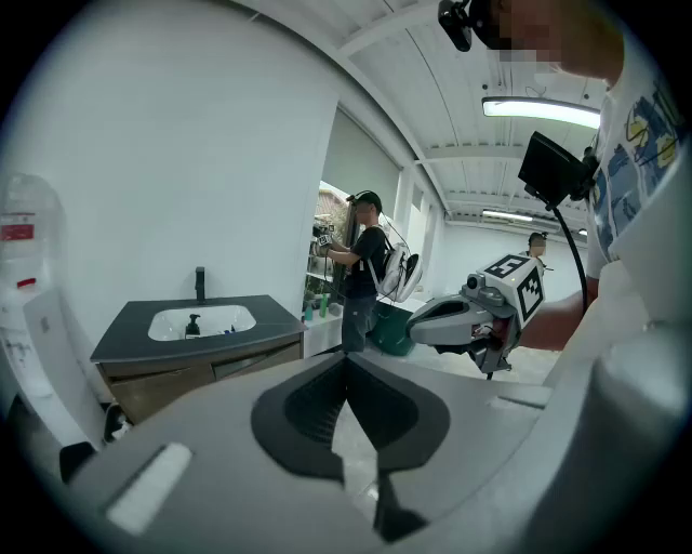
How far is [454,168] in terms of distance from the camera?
221.9 centimetres

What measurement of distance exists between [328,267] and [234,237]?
3.742 feet

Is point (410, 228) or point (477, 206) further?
point (477, 206)

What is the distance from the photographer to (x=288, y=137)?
0.827 m

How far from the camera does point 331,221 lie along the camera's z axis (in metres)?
1.604

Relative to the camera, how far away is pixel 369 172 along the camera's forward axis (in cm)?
171.8

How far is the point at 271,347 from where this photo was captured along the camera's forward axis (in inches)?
21.69

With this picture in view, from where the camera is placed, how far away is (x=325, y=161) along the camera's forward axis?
4.222ft

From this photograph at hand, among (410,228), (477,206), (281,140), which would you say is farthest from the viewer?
(477,206)

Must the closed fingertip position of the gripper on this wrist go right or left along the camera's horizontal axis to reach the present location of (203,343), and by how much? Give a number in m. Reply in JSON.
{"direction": "left", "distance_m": 0.473}

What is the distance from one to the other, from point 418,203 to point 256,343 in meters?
3.219

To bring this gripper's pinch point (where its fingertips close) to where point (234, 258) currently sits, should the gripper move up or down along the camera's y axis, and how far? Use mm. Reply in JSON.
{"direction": "up", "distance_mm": 148}

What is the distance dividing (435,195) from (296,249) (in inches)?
130.24

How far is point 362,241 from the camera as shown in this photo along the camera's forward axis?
987 mm

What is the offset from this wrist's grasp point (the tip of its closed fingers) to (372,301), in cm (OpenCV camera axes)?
(17.2, 13.3, 102.9)

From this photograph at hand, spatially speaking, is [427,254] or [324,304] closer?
[324,304]

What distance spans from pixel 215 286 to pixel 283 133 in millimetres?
1004

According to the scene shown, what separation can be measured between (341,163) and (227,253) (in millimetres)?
1304

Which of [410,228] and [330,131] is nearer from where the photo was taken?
[330,131]

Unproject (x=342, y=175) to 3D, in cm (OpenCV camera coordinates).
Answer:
(-4.9, -98.0, 146.2)

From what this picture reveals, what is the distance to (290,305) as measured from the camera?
1128 mm

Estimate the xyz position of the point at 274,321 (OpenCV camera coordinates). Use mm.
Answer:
(-319, 205, 664)

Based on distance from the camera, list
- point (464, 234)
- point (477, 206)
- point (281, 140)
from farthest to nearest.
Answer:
1. point (464, 234)
2. point (477, 206)
3. point (281, 140)

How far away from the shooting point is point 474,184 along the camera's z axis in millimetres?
2497

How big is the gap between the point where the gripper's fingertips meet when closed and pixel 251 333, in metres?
0.583

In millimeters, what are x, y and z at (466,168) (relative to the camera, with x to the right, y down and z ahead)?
(2020, -1813, 2103)

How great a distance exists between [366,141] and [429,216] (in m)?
2.477
